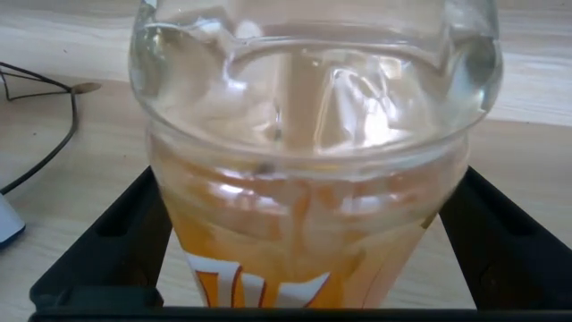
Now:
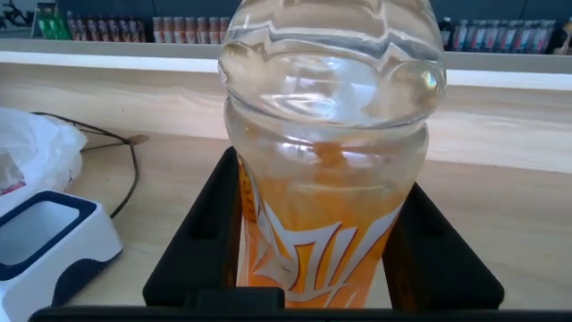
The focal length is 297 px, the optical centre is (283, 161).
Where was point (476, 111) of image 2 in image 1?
[517, 50]
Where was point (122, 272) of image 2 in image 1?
[20, 260]
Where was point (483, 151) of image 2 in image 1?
[516, 105]
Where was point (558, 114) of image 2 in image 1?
out of view
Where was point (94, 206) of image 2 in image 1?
out of view
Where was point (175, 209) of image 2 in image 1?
[117, 172]
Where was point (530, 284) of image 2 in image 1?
out of view
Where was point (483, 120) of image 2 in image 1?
[523, 63]
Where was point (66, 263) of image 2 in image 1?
out of view
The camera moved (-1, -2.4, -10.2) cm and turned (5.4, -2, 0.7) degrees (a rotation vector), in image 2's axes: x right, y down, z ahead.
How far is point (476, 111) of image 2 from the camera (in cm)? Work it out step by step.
Match in image 1: (517, 50)
Lens distortion: small
Without the rotation = (517, 50) rotated by (-5.4, 2, -0.7) degrees = (525, 75)
Parallax in x = 525 - 476 = 49 px
Pixels from centre = 525 - 283 = 242 px
Depth = (focal length * move right - pixels from centre * move ahead) / parallax = (297 * (-1) - 242 * (-10.2)) / 49 = (-297 - (-2468.4)) / 49 = 2171.4 / 49 = 44.3 cm
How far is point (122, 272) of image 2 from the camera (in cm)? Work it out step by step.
Match in image 1: (20, 260)
Lens distortion: small
Without the rotation = (20, 260) rotated by (-5.4, 2, -0.7) degrees = (30, 292)
Parallax in x = 30 - 122 = -92 px
Pixels from centre = 30 - 283 = -253 px
Depth = (focal length * move right - pixels from centre * move ahead) / parallax = (297 * (-1) - (-253) * (-10.2)) / (-92) = (-297 - 2580.6) / (-92) = -2877.6 / (-92) = 31.3 cm
